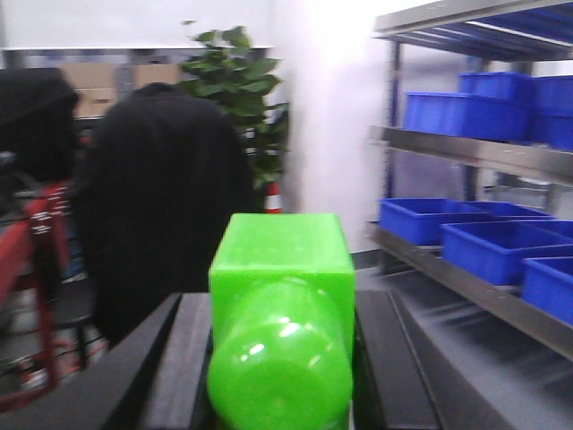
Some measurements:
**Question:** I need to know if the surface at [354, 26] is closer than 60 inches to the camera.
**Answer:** Nope.

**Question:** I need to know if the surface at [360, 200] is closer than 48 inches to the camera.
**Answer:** Nope.

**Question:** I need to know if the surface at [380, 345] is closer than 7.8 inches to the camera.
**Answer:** Yep.

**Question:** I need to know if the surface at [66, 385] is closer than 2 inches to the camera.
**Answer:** Nope.

